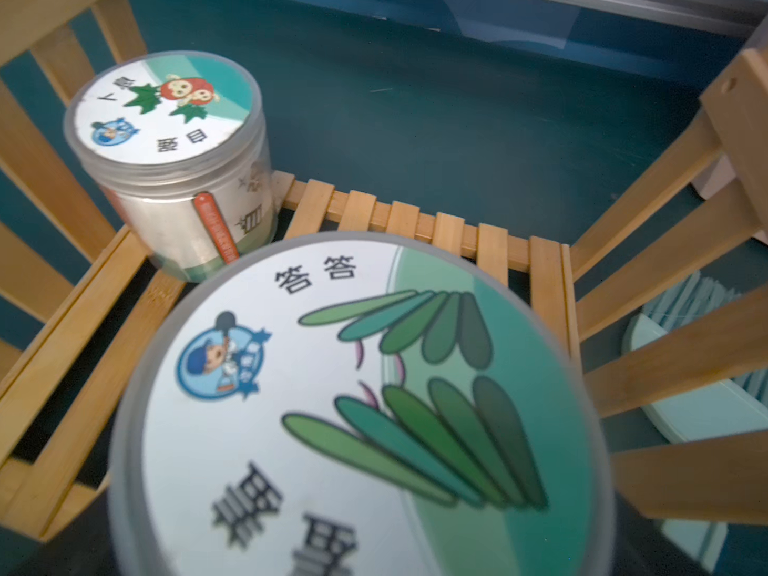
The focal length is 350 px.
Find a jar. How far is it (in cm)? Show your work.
Pixel: (164, 123)
Opposite edges: (113, 204), (262, 108)
Size in pixels = √((262 - 113)² + (204 - 108)²) = 177 px
Actual size ≈ 7.8 cm
Distance from the camera = focal length × actual size / size in pixels = 350 × 7.8 / 177 = 15.4 cm
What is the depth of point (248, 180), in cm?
17.5
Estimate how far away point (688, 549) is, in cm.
16.7
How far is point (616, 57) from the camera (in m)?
0.402
